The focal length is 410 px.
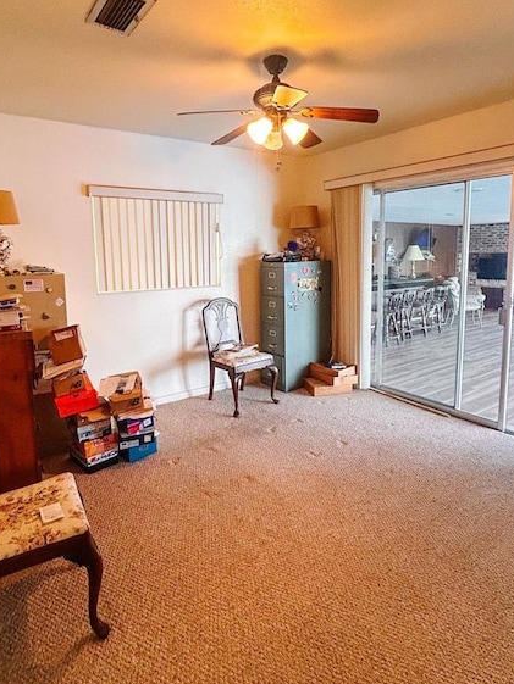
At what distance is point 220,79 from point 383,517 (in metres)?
2.80

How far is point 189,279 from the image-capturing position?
13.6 ft

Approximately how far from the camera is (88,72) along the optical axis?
236 centimetres

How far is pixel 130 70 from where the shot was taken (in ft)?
7.62

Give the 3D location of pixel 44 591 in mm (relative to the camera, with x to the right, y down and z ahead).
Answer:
(-942, 1092, 1945)

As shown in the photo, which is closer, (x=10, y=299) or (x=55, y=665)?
(x=55, y=665)

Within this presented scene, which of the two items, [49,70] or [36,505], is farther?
[49,70]

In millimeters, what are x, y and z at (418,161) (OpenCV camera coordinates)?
(1414, -1603, 3466)

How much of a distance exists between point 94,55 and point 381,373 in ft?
12.5

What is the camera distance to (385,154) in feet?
12.2

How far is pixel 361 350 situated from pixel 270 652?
309cm

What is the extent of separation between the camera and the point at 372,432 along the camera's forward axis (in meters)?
3.42

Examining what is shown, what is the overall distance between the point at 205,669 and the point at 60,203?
3.28 m

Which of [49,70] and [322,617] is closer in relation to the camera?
[322,617]

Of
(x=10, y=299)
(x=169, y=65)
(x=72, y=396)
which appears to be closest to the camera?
(x=10, y=299)

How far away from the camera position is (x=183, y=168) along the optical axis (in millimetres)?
3908

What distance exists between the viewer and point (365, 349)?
4.35 m

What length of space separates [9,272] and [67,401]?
106cm

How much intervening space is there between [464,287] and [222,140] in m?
2.39

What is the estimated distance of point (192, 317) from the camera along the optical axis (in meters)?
4.23

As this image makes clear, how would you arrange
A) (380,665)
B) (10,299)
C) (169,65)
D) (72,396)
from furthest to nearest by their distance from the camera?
(72,396) → (169,65) → (10,299) → (380,665)

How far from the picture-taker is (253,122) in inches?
92.3

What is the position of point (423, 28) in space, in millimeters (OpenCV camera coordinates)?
(816, -1548, 1876)
